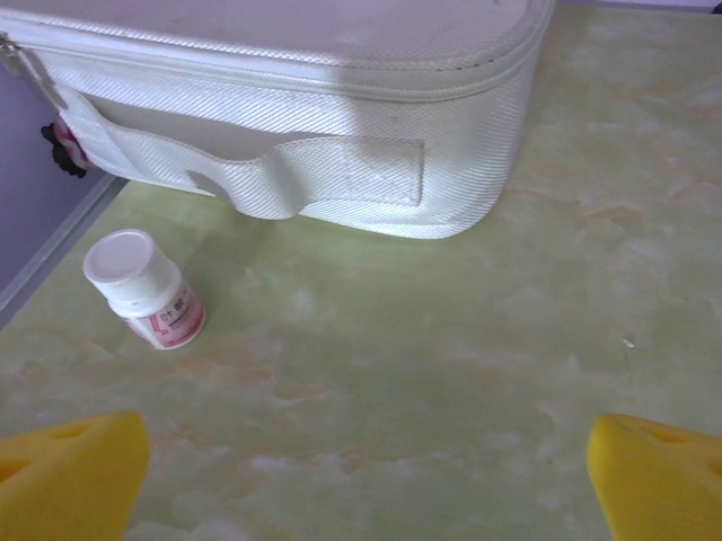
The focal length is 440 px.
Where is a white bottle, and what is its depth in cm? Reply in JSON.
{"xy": [143, 286], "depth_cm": 16.1}
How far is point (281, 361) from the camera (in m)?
0.185
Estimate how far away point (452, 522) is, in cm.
14.7
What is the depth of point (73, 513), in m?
0.070
